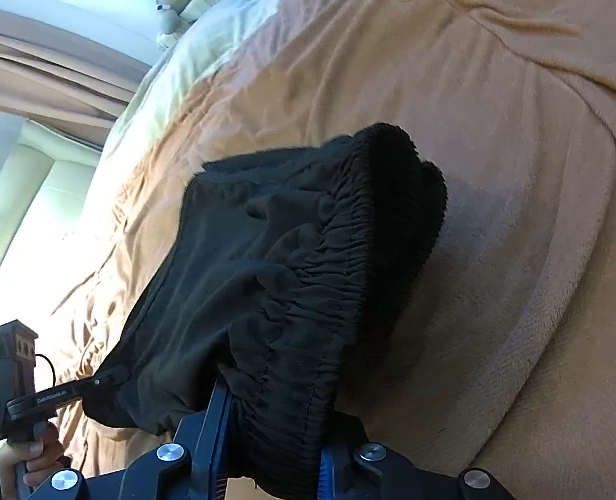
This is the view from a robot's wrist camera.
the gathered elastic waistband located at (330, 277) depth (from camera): 10.0 cm
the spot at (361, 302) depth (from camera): 9.3 cm
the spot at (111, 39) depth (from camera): 120.1 cm
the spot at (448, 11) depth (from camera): 22.3 cm
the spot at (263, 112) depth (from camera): 37.6 cm
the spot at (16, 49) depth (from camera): 97.5 cm
